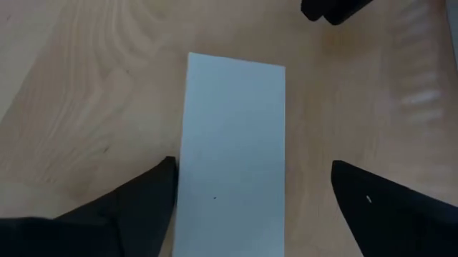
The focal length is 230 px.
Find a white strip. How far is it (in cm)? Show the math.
Location: (231, 185)
Edges: (180, 154), (284, 156)
Size in pixels = √((284 - 180)² + (156 - 154)²) = 104 px
Real size ≈ 5.0 cm
Distance from the camera = focal length · real size / size in pixels = 230 · 5.0 / 104 = 11.1 cm
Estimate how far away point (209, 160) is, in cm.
10.6
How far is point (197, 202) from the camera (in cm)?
10.2
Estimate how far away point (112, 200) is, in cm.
6.6
